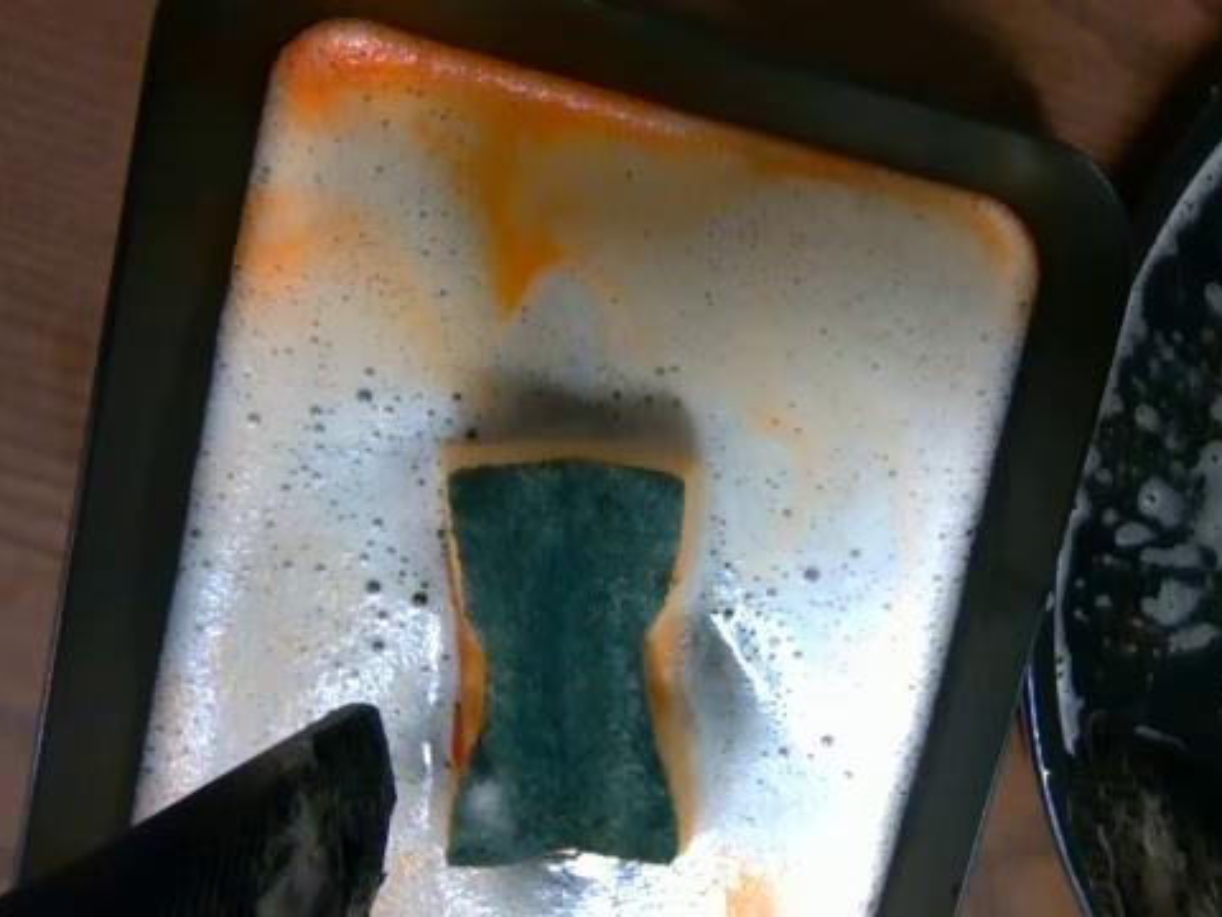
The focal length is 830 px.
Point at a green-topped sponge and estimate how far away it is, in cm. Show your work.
Position in the image: (566, 655)
Opposite edges: (459, 653), (680, 651)
Size in the image = sqrt((680 - 459)^2 + (653 - 651)^2) = 221 px
Real size ≈ 4.8 cm
Depth = focal length * real size / size in the image = 830 * 4.8 / 221 = 18.0 cm
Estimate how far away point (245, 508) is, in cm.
17.7
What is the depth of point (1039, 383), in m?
0.194
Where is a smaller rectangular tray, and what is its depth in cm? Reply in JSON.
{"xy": [128, 510], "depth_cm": 17.3}
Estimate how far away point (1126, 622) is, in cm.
21.8
